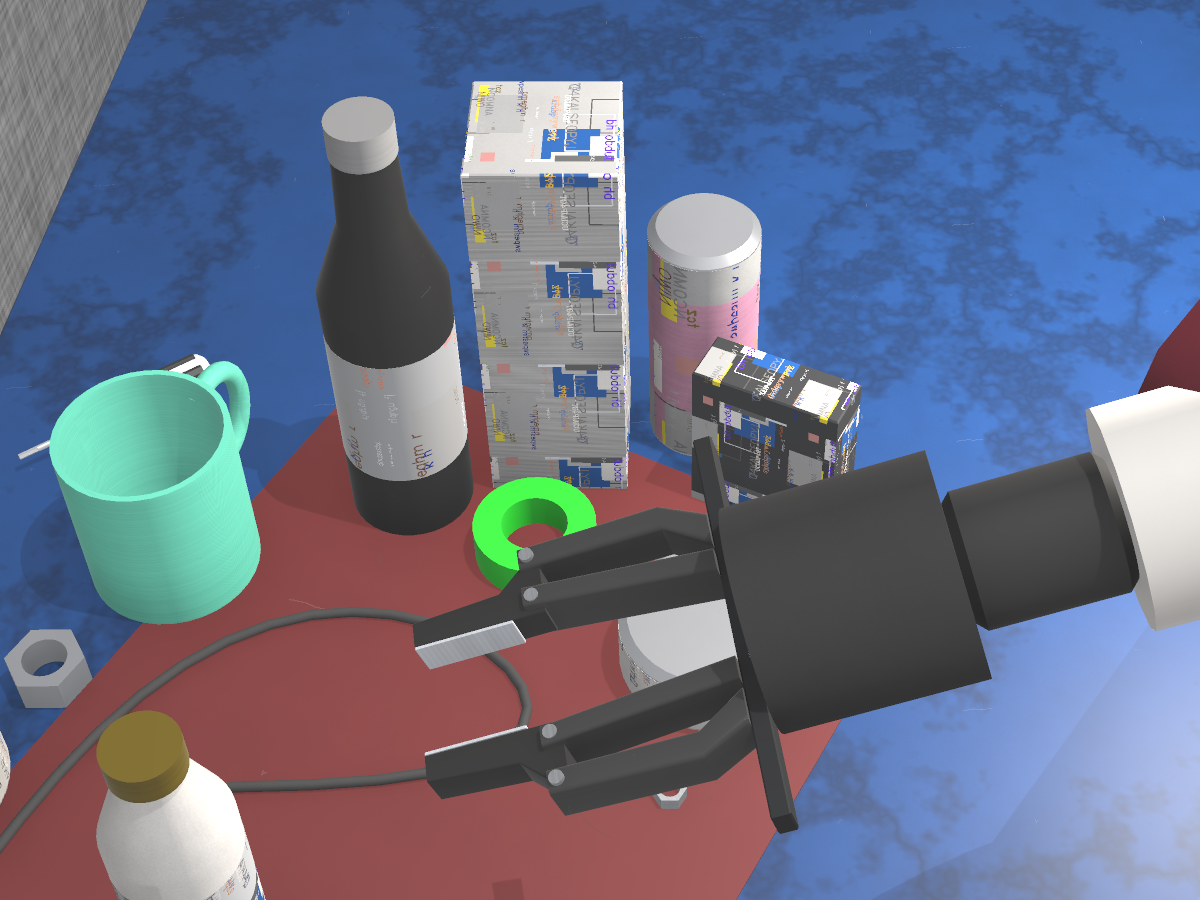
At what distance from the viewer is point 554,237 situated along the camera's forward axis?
2.844 ft

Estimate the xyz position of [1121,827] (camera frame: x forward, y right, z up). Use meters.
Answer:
(0.850, 0.223, -0.161)

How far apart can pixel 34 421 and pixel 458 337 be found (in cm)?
22.5

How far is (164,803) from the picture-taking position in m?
0.70

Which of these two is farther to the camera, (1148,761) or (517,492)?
(517,492)

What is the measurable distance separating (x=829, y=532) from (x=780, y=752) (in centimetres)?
6.4

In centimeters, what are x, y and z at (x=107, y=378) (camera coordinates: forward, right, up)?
(105.3, -26.0, 3.8)

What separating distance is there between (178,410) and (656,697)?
17.18 inches

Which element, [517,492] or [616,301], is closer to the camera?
[616,301]

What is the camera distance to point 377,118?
0.82 m

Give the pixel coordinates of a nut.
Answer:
(44,653)

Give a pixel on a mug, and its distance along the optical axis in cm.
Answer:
(174, 528), 89.3 cm

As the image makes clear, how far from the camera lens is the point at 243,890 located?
0.75 meters

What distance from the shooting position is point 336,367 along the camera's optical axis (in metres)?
0.90

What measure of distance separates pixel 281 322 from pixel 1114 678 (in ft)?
1.56

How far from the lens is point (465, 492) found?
97.5cm

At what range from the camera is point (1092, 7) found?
125.0cm

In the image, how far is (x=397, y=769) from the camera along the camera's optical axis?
0.88 meters
